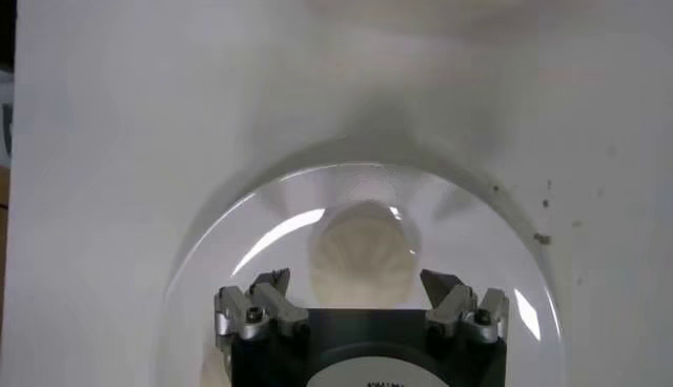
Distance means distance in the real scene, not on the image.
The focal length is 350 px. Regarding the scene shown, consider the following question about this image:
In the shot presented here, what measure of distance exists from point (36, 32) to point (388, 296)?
0.364 metres

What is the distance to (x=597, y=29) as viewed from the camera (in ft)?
0.936

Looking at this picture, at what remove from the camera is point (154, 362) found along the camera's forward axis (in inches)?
11.24

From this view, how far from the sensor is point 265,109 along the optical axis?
0.285m

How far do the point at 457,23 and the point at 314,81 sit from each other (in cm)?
12.8

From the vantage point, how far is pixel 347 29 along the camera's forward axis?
0.284m

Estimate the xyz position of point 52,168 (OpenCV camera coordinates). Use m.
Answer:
(-0.240, -0.022, 0.284)

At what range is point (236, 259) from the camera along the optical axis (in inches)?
10.60

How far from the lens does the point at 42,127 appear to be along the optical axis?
28.4 centimetres

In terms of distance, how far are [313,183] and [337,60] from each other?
0.106 meters

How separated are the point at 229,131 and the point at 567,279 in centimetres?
30.8

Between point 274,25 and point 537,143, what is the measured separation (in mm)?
240

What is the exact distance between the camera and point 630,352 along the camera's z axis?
0.948ft

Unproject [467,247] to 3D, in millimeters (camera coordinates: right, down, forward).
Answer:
(102, 42, 276)

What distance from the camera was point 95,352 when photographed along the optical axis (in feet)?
0.934

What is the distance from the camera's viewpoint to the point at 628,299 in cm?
28.8

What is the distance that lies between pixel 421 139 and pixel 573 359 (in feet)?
0.743

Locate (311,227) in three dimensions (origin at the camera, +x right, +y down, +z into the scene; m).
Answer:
(-0.023, 0.026, 0.274)
